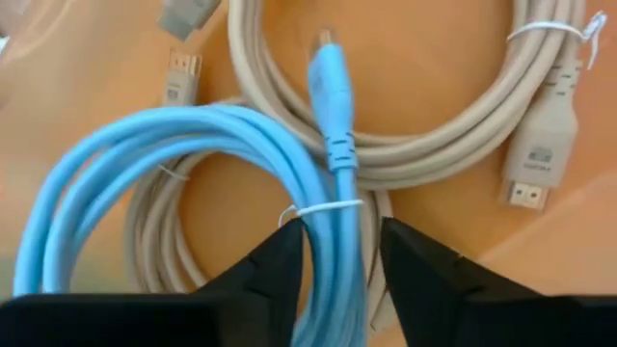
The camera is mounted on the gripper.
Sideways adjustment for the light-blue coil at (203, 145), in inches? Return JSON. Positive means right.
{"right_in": -2.0}

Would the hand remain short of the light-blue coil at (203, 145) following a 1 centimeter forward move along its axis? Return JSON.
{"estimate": true}

